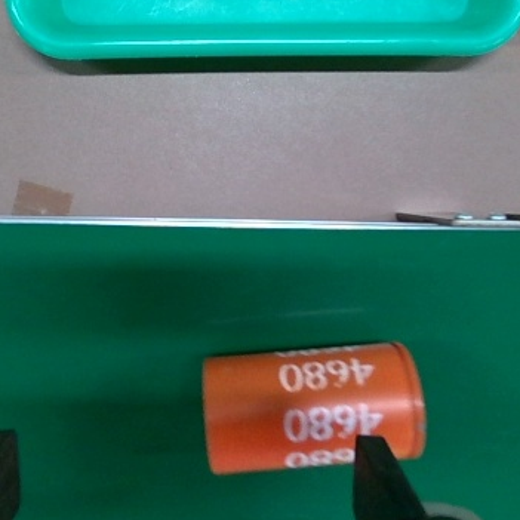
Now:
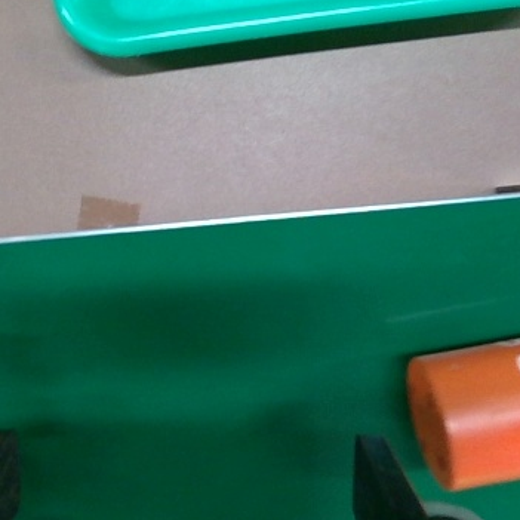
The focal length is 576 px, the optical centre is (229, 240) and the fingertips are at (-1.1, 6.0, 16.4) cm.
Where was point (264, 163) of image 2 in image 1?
[189, 169]
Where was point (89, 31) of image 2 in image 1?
[36, 33]
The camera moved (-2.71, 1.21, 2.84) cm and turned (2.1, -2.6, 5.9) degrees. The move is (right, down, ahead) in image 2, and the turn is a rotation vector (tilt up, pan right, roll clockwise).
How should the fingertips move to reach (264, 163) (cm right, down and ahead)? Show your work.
Same point in image 1: (189, 169)
Lens distortion: small
Corrected for the turn = (189, 169) rotated by (-2.1, 2.6, -5.9) degrees = (209, 194)
Shift in x = 209 − 264 = -55 px
Pixels from centre = 209 − 229 = -20 px
Depth = (focal length × move right − pixels from centre × move ahead) / shift = (576 × (-2.71) − (-20) × 2.84) / (-55) = (-1560.96 − (-56.8)) / (-55) = -1504.16 / (-55) = 27.3 cm
Right of the camera = (x − centre x) × depth / focal length = (264 − 229) × 27.3 / 576 = 1.7 cm
Down from the camera = (y − centre y) × depth / focal length = (163 − 240) × 27.3 / 576 = -3.6 cm
From the fingertips = (right, down, depth) − fingertips = (1.7, -3.6, 27.3) − (-1.1, 6.0, 16.4) = (2.8, -9.6, 10.9) cm
If I closed now, would that point be between the fingertips? no
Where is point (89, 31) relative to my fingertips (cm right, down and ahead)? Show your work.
Same point in image 1: (36, 33)
Lens distortion: small
Corrected for the turn = (36, 33) rotated by (-2.1, 2.6, -5.9) degrees = (48, 78)
Shift in y = 78 − 31 = 47 px
Pixels from centre = 78 − 240 = -162 px
Depth = (focal length × move down − pixels from centre × move ahead) / shift = (576 × 1.21 − (-162) × 2.84) / 47 = (696.96 − (-460.08)) / 47 = 1157.04 / 47 = 24.6 cm
Right of the camera = (x − centre x) × depth / focal length = (89 − 229) × 24.6 / 576 = -6.0 cm
Down from the camera = (y − centre y) × depth / focal length = (31 − 240) × 24.6 / 576 = -8.9 cm
From the fingertips = (right, down, depth) − fingertips = (-6.0, -8.9, 24.6) − (-1.1, 6.0, 16.4) = (-4.9, -14.9, 8.2) cm
If I closed now, would that point be between the fingertips? no
